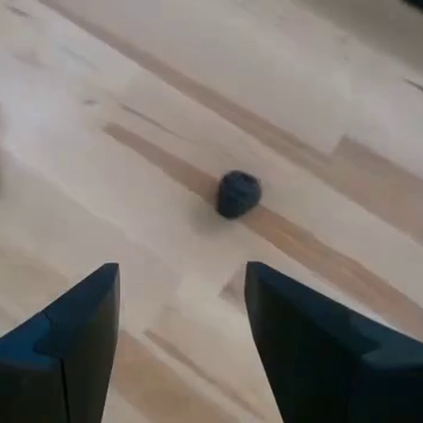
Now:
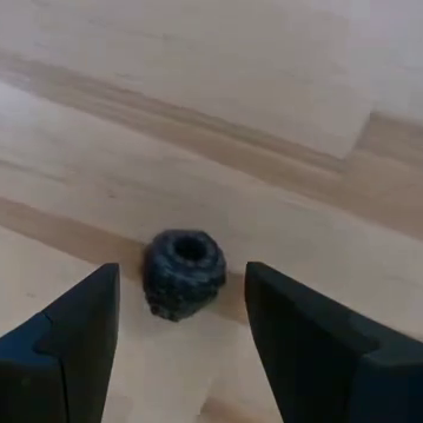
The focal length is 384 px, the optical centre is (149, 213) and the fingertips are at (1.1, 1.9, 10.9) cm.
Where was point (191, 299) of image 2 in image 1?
[243, 205]
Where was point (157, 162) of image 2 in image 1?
[231, 136]
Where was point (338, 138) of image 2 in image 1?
[327, 146]
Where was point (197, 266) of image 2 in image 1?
[250, 186]
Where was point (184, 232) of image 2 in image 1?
[243, 173]
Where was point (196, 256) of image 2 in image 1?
[250, 181]
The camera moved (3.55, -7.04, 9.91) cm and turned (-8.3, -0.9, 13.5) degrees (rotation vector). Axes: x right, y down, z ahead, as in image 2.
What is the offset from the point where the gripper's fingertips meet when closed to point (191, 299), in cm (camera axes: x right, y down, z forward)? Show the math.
In image 1: (243, 205)
Lens distortion: small
Corrected for the turn = (243, 205) rotated by (8.3, 0.9, -13.5) degrees = (240, 126)
Shift in y = 126 - 299 = -173 px
Pixels from centre = 126 - 213 = -87 px
Depth = (focal length · move down - pixels from centre · move ahead) / shift = (384 · (-7.04) - (-87) · 9.91) / (-173) = (-2703.36 - (-862.17)) / (-173) = -1841.19 / (-173) = 10.6 cm
Right of the camera = (x - centre x) · depth / focal length = (191 - 149) · 10.6 / 384 = 1.2 cm
Down from the camera = (y - centre y) · depth / focal length = (299 - 213) · 10.6 / 384 = 2.4 cm
Offset = (right, down, depth) - fingertips = (1.2, 2.4, 10.6) - (1.1, 1.9, 10.9) = (0.1, 0.5, -0.3) cm
Is that point where the fingertips would close? yes
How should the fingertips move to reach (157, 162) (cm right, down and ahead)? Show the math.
In image 1: (231, 136)
Lens distortion: small
Corrected for the turn = (231, 136) rotated by (8.3, 0.9, -13.5) degrees = (213, 57)
Shift in y = 57 - 162 = -105 px
Pixels from centre = 57 - 213 = -156 px
Depth = (focal length · move down - pixels from centre · move ahead) / shift = (384 · (-7.04) - (-156) · 9.91) / (-105) = (-2703.36 - (-1545.96)) / (-105) = -1157.4 / (-105) = 11.0 cm
Right of the camera = (x - centre x) · depth / focal length = (157 - 149) · 11.0 / 384 = 0.2 cm
Down from the camera = (y - centre y) · depth / focal length = (162 - 213) · 11.0 / 384 = -1.5 cm
Offset = (right, down, depth) - fingertips = (0.2, -1.5, 11.0) - (1.1, 1.9, 10.9) = (-0.9, -3.4, 0.1) cm
Is that point where the fingertips would close? no
